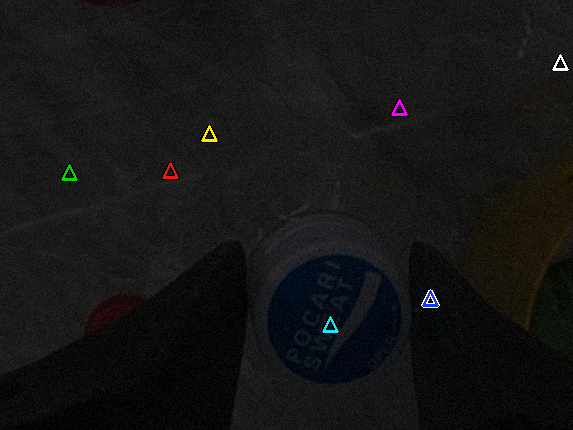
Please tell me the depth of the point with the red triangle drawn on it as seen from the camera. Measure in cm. 33.7
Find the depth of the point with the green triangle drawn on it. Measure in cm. 33.5
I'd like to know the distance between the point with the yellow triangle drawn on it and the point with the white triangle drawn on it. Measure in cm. 19.7
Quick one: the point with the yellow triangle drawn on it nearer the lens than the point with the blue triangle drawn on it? no
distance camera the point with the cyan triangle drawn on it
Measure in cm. 13.4
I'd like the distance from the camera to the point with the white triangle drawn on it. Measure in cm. 16.5
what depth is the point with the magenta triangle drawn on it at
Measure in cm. 33.8
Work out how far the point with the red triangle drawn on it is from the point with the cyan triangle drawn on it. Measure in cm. 21.6
